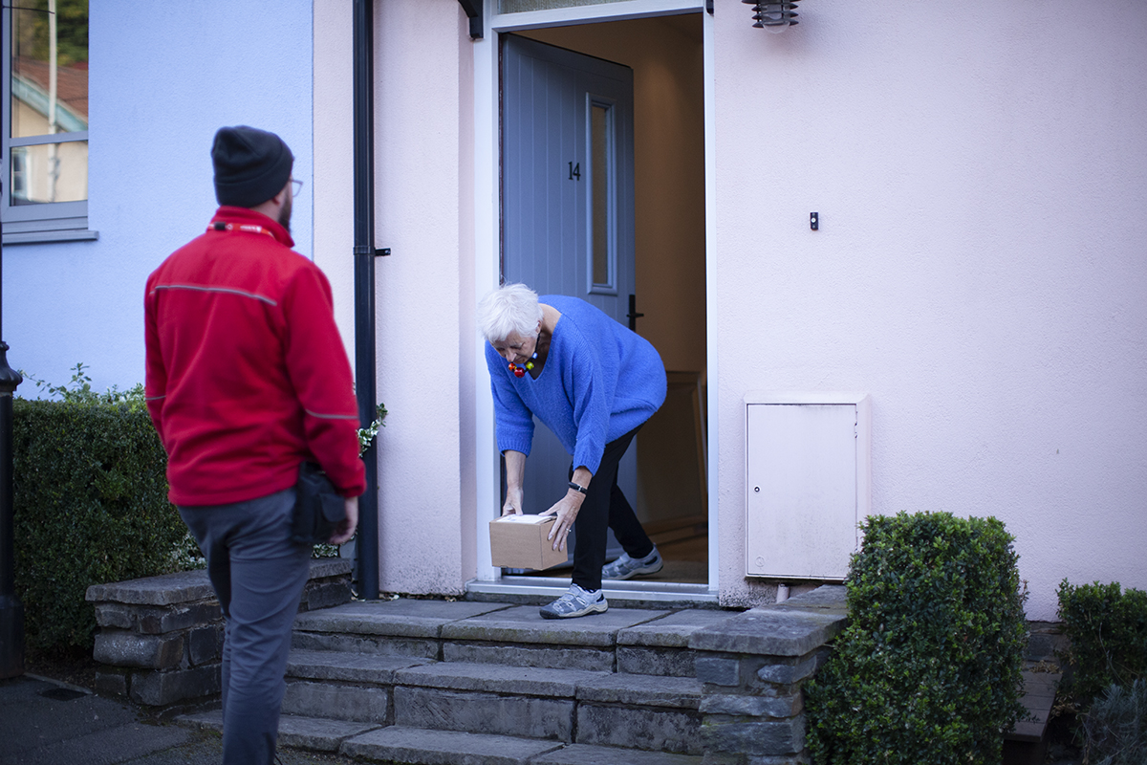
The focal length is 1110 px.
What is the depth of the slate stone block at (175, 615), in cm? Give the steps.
Endpoints: (131, 623), (222, 615)
Actual size ~ 36.4 cm
Size in pixels = sqrt((222 - 131)**2 + (623 - 615)**2) = 91 px
Distance from the camera = focal length * actual size / size in pixels = 1110 * 36.4 / 91 = 444.0 cm
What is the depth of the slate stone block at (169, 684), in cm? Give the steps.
Endpoints: (130, 690), (220, 681)
Actual size ~ 36.4 cm
Size in pixels = sqrt((220 - 130)**2 + (690 - 681)**2) = 90 px
Distance from the camera = focal length * actual size / size in pixels = 1110 * 36.4 / 90 = 448.9 cm
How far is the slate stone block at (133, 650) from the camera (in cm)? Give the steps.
Endpoints: (93, 649), (183, 651)
Actual size ~ 35.9 cm
Size in pixels = sqrt((183 - 93)**2 + (651 - 649)**2) = 90 px
Distance from the camera = focal length * actual size / size in pixels = 1110 * 35.9 / 90 = 442.8 cm
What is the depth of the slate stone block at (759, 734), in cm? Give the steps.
Endpoints: (701, 736), (805, 732)
Actual size ~ 32.1 cm
Size in pixels = sqrt((805 - 701)**2 + (736 - 732)**2) = 104 px
Distance from the camera = focal length * actual size / size in pixels = 1110 * 32.1 / 104 = 342.6 cm
